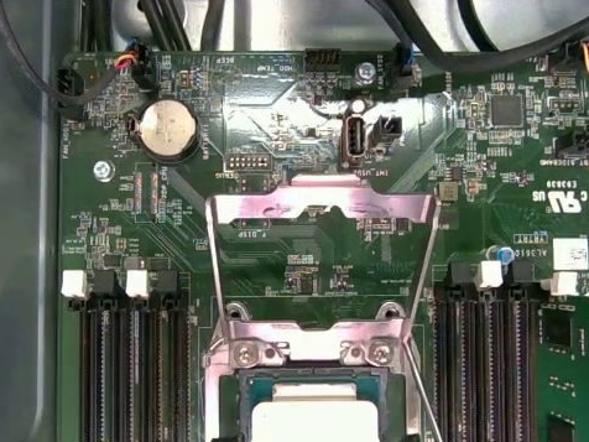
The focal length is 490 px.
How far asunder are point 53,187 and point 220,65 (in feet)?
0.244

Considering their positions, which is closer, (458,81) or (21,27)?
(21,27)

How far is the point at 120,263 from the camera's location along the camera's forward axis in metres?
0.173

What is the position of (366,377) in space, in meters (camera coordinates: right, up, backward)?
(0.025, -0.054, -0.166)

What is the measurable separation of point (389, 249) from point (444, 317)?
0.101 ft

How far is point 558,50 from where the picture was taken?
0.182 metres

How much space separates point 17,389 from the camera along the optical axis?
0.486 feet

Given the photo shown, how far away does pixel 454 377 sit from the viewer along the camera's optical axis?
16.9cm

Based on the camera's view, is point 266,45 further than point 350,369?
Yes

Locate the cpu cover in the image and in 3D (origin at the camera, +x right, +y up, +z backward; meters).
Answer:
[323, 209], at (0.010, 0.004, -0.178)

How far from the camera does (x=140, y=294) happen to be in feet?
0.510

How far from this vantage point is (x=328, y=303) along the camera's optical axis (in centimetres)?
17.3

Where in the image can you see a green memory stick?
[571,398]

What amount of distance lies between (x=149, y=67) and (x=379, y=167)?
0.088m

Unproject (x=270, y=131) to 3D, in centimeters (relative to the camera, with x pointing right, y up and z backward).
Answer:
(-0.9, 3.2, -18.0)

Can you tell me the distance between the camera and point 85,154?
177mm

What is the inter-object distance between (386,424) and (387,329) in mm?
32

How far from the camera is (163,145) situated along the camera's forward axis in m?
0.172
